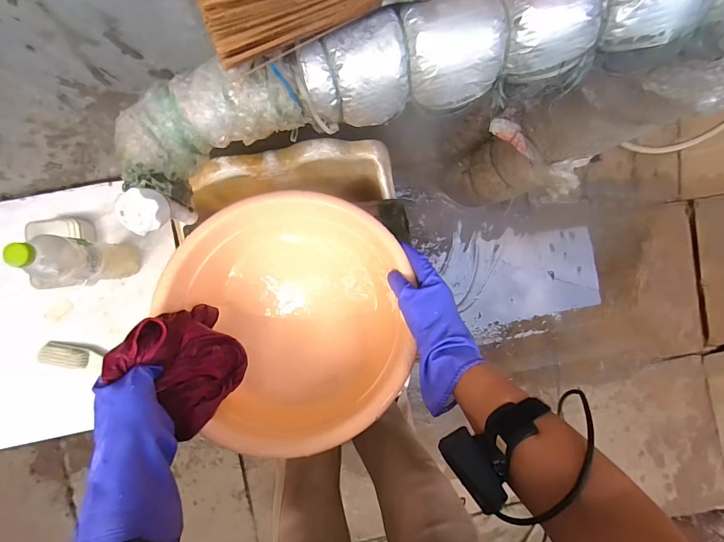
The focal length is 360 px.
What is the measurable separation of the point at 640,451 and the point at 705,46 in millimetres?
1228

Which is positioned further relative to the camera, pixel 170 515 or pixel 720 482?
pixel 720 482

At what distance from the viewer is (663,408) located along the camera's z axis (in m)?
1.166

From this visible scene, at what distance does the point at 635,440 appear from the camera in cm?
111.3

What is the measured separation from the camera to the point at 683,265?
3.830 ft

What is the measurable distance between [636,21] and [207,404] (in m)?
0.583

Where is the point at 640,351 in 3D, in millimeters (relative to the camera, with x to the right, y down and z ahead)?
(909, 263, 1166)

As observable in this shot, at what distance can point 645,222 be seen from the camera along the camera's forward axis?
1.151 m

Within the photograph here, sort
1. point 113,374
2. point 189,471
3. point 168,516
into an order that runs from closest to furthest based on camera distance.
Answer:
point 168,516 → point 113,374 → point 189,471

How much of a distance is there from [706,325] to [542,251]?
2.164ft

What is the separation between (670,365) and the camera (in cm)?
117.5

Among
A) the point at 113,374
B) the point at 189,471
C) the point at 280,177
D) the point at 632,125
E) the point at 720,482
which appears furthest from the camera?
the point at 720,482

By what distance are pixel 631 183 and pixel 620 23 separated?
3.498 feet

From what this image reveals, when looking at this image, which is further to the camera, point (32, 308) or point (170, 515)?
point (32, 308)

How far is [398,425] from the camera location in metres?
0.877

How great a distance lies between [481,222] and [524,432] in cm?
86.4

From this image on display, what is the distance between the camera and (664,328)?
45.94 inches

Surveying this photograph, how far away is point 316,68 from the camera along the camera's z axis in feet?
1.014

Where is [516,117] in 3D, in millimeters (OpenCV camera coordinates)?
(296, -295, 685)

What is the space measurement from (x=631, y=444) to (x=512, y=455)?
1113 millimetres

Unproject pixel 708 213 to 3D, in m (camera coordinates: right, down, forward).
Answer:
(1.131, -0.187, 1.165)

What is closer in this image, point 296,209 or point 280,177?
point 296,209

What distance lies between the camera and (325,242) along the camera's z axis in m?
0.586
